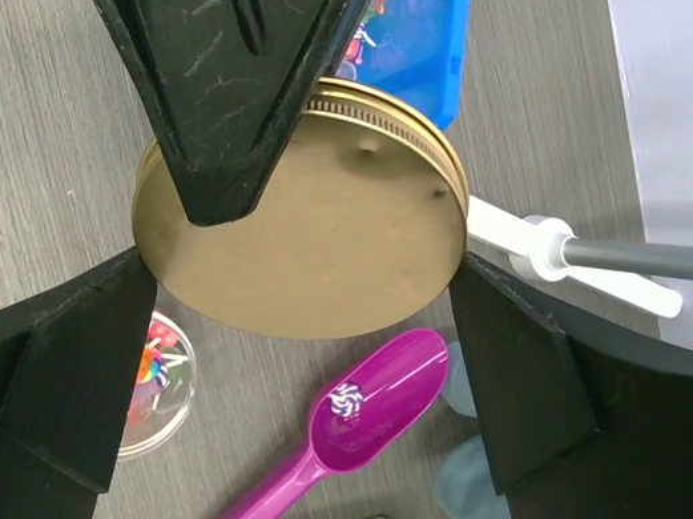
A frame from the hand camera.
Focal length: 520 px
Query: What's the forward offset of the blue bin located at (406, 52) from the fingertips along the tool axis? Roughly is fine.
Result: About 23 cm.
Query: Is the arm lined up on the blue bin, give or take 4.6 cm?
Result: Nope.
Query: What's the lateral misalignment of the magenta scoop relative to the jaws? Roughly is fine.
Result: Right: 6 cm.
Query: Along the gripper's pointing direction, would the magenta scoop lie beyond a 8 cm advance?
Result: Nope.
Query: How far do the arm's fingertips sit from the round gold lid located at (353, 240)? Roughly is fine.
Result: About 3 cm.
